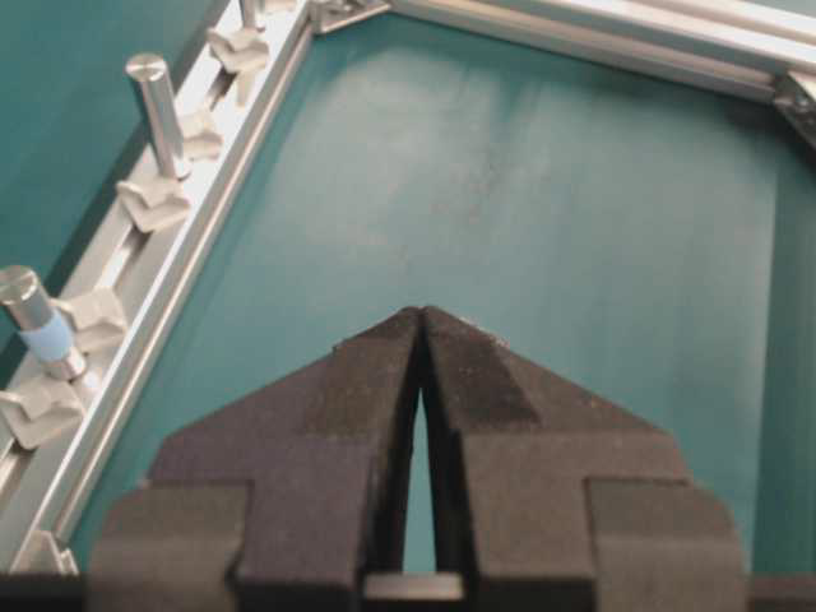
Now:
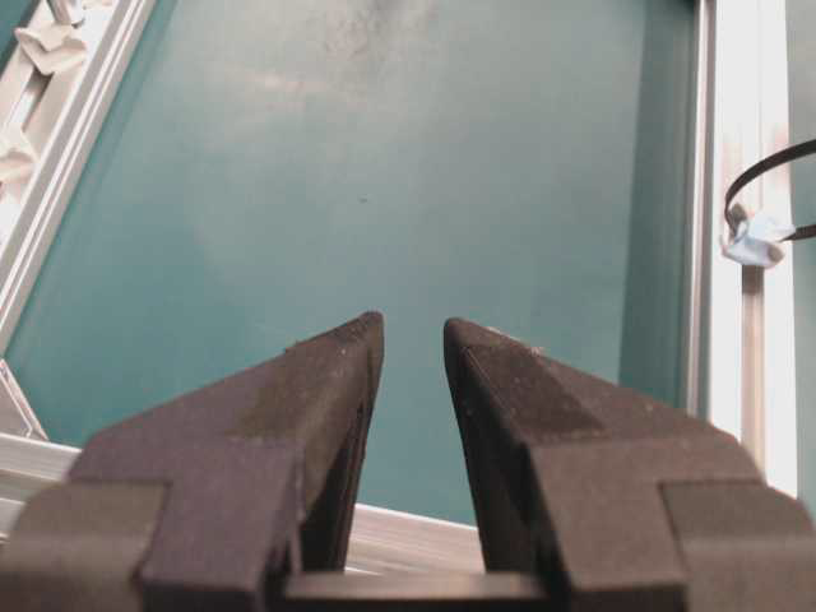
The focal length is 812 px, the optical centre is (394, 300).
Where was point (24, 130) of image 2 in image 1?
[117, 294]
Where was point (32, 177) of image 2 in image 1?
[122, 346]
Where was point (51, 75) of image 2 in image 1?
[150, 233]
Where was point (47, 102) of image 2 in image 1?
[143, 263]
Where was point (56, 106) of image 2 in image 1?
[153, 267]
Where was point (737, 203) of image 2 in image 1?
out of view
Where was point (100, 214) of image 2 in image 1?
[186, 382]
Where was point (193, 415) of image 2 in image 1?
on the gripper
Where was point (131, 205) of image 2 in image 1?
[221, 374]
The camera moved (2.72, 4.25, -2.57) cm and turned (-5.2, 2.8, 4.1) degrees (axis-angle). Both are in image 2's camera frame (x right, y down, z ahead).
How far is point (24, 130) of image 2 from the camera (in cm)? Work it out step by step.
In image 1: (117, 294)
Lens distortion: small
With the camera's turn undone = (117, 294) rotated by (5.2, -2.8, -4.1) degrees = (68, 241)
Shift in y = 241 − 130 = 111 px
Pixels from centre = 241 − 300 = -59 px
Depth = (focal length × move down − pixels from centre × move ahead) / shift = (812 × 4.25 − (-59) × (-2.57)) / 111 = (3451 − 151.63) / 111 = 3299.37 / 111 = 29.7 cm
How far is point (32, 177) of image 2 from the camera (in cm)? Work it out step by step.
In image 1: (122, 346)
Lens distortion: small
With the camera's turn undone = (122, 346) rotated by (5.2, -2.8, -4.1) degrees = (79, 294)
Shift in y = 294 − 177 = 117 px
Pixels from centre = 294 − 300 = -6 px
Depth = (focal length × move down − pixels from centre × move ahead) / shift = (812 × 4.25 − (-6) × (-2.57)) / 117 = (3451 − 15.42) / 117 = 3435.58 / 117 = 29.4 cm
